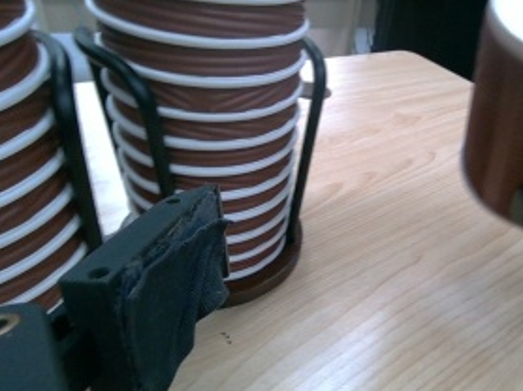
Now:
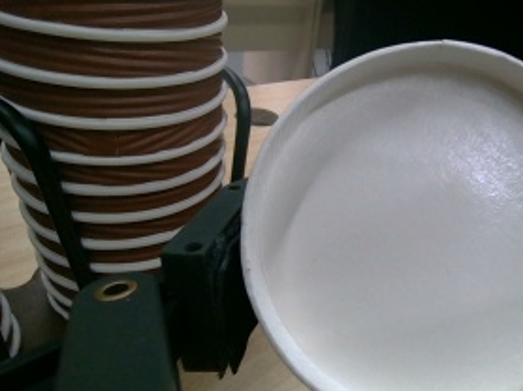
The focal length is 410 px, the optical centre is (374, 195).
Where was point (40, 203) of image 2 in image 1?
[144, 157]
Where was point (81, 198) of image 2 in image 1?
[180, 151]
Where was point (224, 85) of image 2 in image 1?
[303, 52]
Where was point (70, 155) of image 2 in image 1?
[172, 110]
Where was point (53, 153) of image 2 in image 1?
[159, 108]
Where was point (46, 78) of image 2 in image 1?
[159, 37]
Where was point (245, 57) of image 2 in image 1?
hidden
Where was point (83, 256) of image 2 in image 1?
hidden
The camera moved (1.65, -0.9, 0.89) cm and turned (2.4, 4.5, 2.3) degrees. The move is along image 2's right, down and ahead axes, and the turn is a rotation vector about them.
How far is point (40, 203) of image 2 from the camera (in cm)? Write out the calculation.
In image 1: (144, 157)
Lens distortion: small
Corrected for the turn = (144, 157) rotated by (-2.4, -4.5, -2.3) degrees = (99, 183)
Shift in x = 99 - 40 = 59 px
Pixels from centre = 99 - 374 = -275 px
Depth = (focal length × move right - pixels from centre × move ahead) / shift = (410 × 1.65 - (-275) × 0.89) / 59 = (676.5 - (-244.75)) / 59 = 921.25 / 59 = 15.6 cm
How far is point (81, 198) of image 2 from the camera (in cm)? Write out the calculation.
In image 1: (180, 151)
Lens distortion: small
Corrected for the turn = (180, 151) rotated by (-2.4, -4.5, -2.3) degrees = (138, 176)
Shift in x = 138 - 81 = 57 px
Pixels from centre = 138 - 374 = -236 px
Depth = (focal length × move right - pixels from centre × move ahead) / shift = (410 × 1.65 - (-236) × 0.89) / 57 = (676.5 - (-210.04)) / 57 = 886.54 / 57 = 15.6 cm
